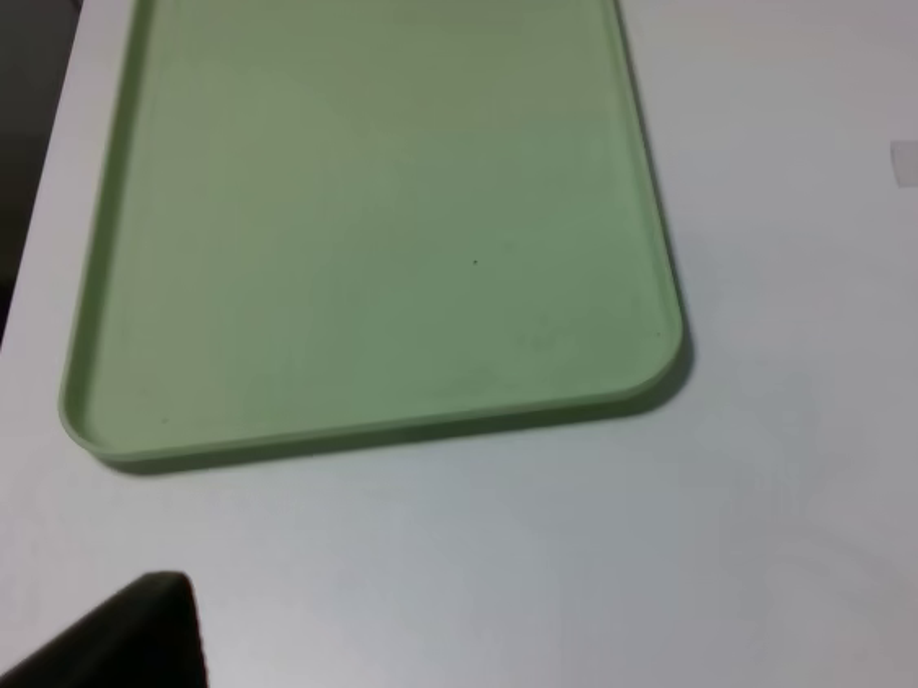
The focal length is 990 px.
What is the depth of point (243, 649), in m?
0.101
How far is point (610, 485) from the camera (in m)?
0.383
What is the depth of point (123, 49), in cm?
52.7
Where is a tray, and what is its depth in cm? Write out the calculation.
Pixel: (379, 212)
Edges: (93, 229), (661, 229)
Apparent size = 661 - 93 = 568 px
Physical size ≈ 25.7 cm
Distance from the camera = focal length × physical size / apparent size = 990 × 25.7 / 568 = 44.8 cm
